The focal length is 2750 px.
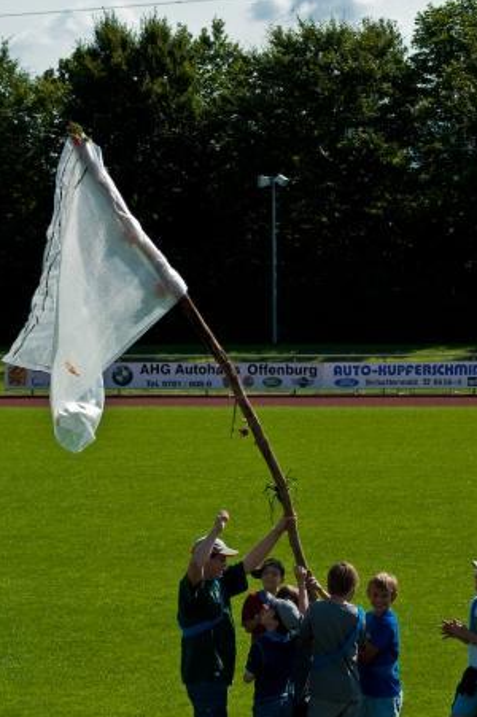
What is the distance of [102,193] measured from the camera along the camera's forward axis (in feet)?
52.5

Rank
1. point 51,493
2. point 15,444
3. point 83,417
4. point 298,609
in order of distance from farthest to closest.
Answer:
point 15,444 > point 51,493 > point 298,609 > point 83,417

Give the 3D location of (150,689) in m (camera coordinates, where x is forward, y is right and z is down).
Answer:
(23.75, -0.76, 2.86)

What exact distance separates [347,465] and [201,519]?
37.8ft

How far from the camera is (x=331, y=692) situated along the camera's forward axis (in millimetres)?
17129

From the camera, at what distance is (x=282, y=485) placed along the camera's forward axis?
16.6 m

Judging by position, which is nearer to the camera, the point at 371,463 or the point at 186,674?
the point at 186,674

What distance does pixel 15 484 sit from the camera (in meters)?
47.3

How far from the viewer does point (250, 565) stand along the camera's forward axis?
17587 mm

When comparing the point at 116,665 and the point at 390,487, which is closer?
the point at 116,665

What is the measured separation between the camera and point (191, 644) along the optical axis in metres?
17.6

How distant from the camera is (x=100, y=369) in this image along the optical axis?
15.7 m

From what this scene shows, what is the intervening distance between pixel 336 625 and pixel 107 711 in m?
5.97

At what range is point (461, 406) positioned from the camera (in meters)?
75.7

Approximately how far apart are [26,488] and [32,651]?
20151 mm

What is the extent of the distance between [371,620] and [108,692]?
20.0ft

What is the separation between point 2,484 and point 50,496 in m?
2.89

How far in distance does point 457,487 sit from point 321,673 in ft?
93.4

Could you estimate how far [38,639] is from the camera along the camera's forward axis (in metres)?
27.0

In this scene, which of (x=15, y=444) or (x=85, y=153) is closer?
(x=85, y=153)

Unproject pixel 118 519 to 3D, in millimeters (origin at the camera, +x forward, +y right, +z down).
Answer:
(40309, -1761, 2357)

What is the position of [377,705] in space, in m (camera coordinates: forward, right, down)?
(17.96, 0.91, 2.27)

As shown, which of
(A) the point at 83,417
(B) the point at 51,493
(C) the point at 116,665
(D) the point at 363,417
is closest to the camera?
(A) the point at 83,417
